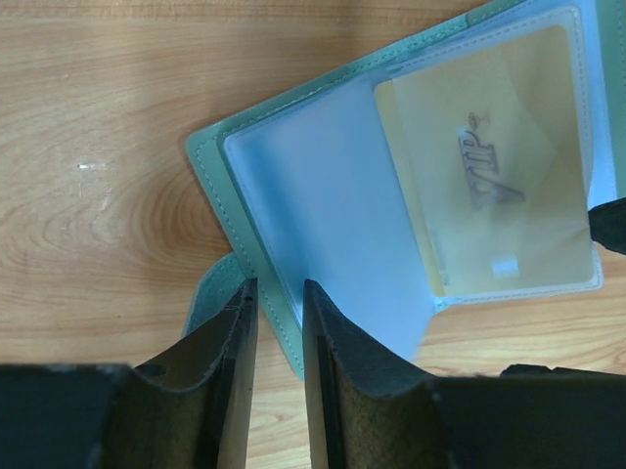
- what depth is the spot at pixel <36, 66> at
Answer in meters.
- Approximately 0.113 meters.
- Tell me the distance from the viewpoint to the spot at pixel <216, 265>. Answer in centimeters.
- Approximately 14.5 centimeters.
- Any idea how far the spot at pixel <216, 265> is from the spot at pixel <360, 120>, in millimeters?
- Approximately 70 millimeters.
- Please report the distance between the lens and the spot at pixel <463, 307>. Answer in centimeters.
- Approximately 18.7 centimeters.
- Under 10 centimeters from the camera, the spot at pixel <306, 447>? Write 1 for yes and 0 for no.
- 0
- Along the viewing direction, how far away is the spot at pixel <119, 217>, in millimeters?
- Approximately 131 millimeters.
